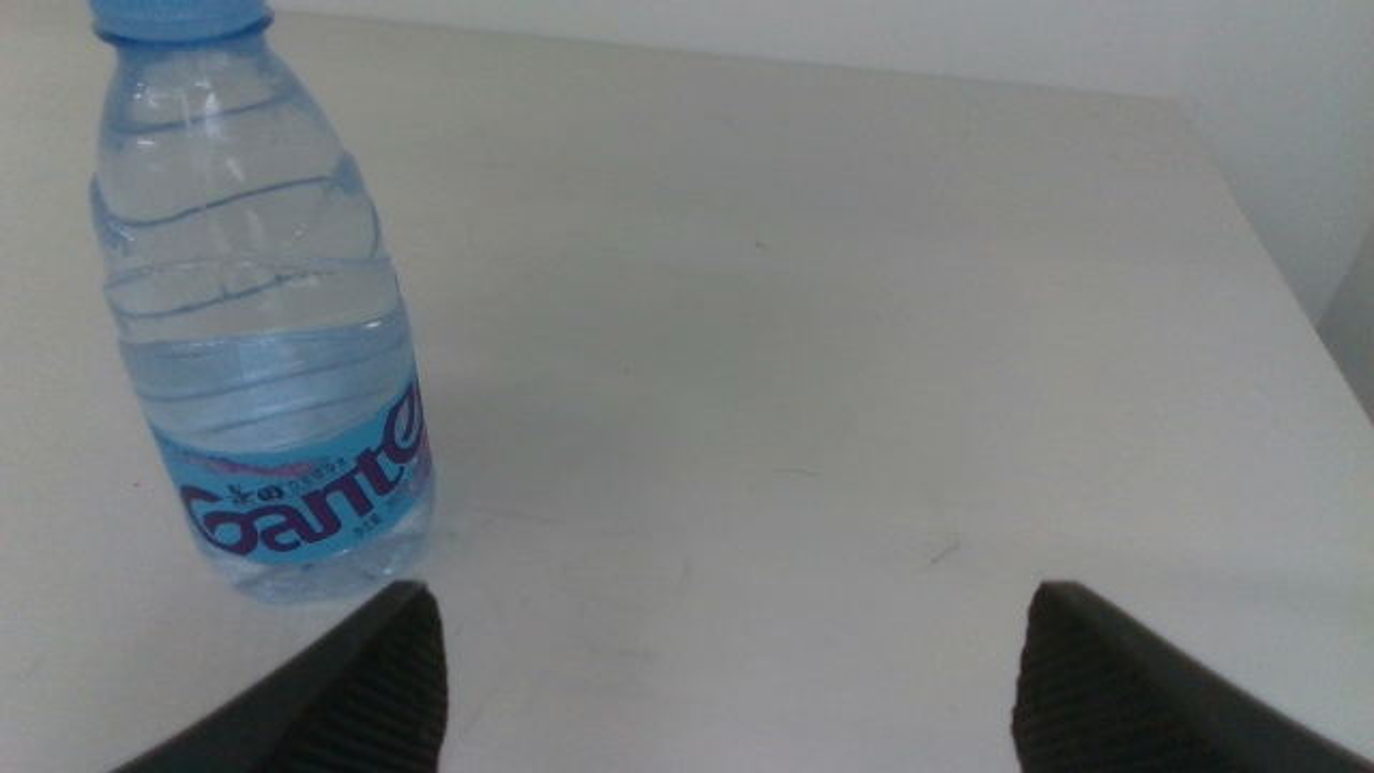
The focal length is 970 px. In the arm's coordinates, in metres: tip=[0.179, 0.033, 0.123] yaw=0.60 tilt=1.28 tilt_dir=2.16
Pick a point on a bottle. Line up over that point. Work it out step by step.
Bottle: pixel (250, 278)
Going straight down, the gripper lands: below the picture
Offset right in the picture ≈ -0.099 m
Offset up in the picture ≈ 0.100 m
Picture right, in the arm's axes = (cos(yaw), sin(yaw)) = (cos(0.60), sin(0.60)) = (0.825, 0.565)
Picture up, in the arm's axes = (-sin(yaw), cos(yaw)) = (-0.565, 0.825)
Move = offset right × picture right + offset up × picture up = -0.099 × (0.825, 0.565) + 0.100 × (-0.565, 0.825) = (-0.138, 0.027) m
Target = tip + move = (0.179, 0.033) + (-0.138, 0.027) = (0.041, 0.060) m
Distance to move = √((-0.138)² + 0.027²) = 0.141 m
Already lined up (within 0.02 m)? 0.141 ≥ 0.02, so no
